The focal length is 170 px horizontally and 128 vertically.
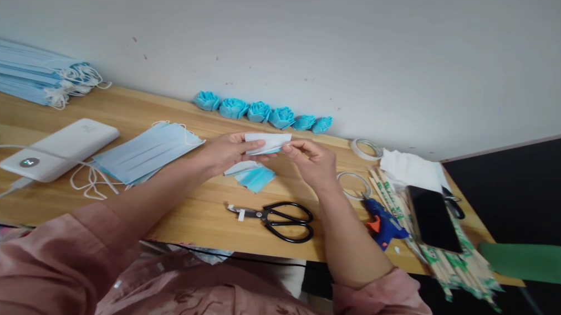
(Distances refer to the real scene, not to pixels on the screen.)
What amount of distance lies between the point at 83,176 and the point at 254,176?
0.284 metres

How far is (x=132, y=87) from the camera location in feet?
1.189

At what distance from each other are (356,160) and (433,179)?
0.211 meters

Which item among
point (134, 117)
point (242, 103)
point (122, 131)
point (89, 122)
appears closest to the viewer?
point (89, 122)

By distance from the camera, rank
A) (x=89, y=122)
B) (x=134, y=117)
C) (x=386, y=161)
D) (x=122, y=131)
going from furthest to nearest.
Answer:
(x=386, y=161) > (x=134, y=117) > (x=122, y=131) > (x=89, y=122)

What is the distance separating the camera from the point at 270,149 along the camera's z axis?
29.1cm

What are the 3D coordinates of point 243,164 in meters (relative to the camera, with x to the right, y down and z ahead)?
(-0.078, 0.021, 0.353)

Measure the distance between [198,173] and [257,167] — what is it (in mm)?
150

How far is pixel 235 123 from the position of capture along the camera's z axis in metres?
0.423

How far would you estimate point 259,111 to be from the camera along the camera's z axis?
42.1 centimetres

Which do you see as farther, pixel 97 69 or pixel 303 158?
pixel 97 69

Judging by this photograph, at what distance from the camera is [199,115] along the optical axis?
0.391 metres

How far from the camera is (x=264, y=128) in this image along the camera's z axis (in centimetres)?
44.7

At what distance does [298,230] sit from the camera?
12.21 inches

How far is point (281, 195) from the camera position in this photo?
33.7 centimetres

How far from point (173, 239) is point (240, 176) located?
0.171 metres

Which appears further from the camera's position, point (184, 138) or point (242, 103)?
point (242, 103)

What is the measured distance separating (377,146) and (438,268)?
367 millimetres

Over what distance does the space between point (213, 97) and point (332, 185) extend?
0.355 m

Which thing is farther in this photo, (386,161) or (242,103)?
(386,161)

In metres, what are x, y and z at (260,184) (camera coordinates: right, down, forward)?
(-0.039, 0.068, 0.323)

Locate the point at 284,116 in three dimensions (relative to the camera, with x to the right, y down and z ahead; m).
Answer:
(0.007, -0.131, 0.439)

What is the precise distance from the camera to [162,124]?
0.328 metres
